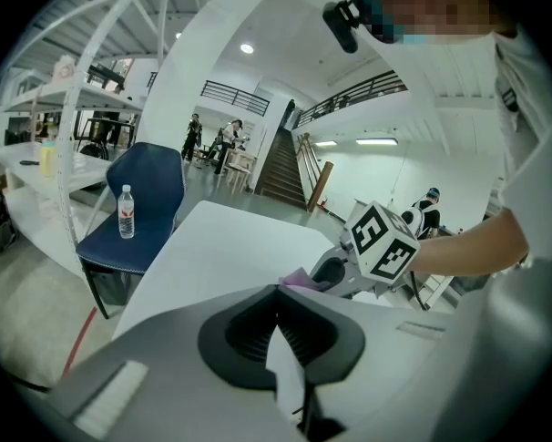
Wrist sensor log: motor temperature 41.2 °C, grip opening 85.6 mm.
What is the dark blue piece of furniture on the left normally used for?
Sitting on
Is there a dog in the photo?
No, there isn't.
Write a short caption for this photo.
A gripper's view of a white table in a bright, open workspace with people in the background.
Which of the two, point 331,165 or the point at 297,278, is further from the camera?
I think point 331,165.
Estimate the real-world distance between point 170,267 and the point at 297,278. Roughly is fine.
They're about 23 cm apart.
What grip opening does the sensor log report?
The log reports a grip opening of 85.6 mm.
